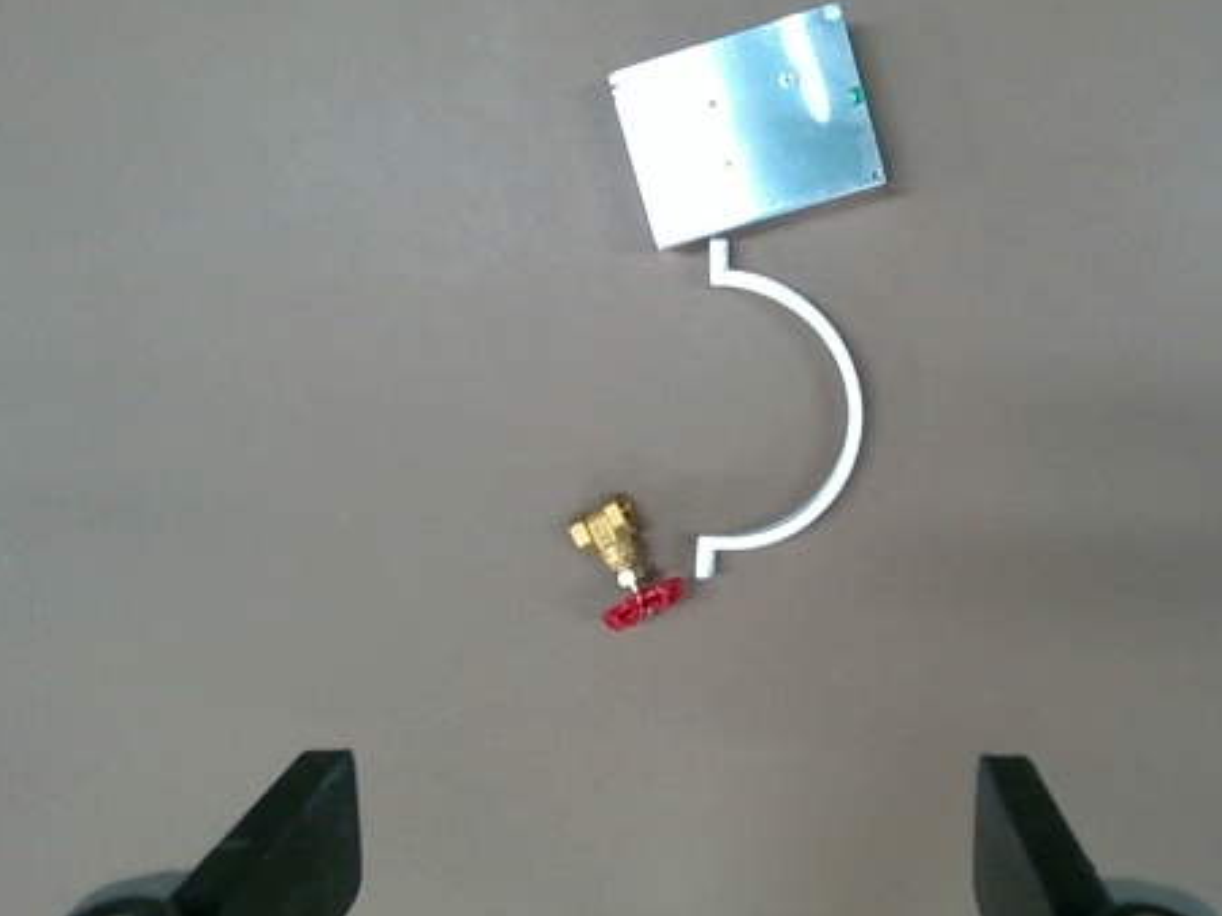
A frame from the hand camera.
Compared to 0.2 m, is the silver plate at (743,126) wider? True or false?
False

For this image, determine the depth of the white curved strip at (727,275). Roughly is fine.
0.60 m

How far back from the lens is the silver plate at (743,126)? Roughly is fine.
0.57 m

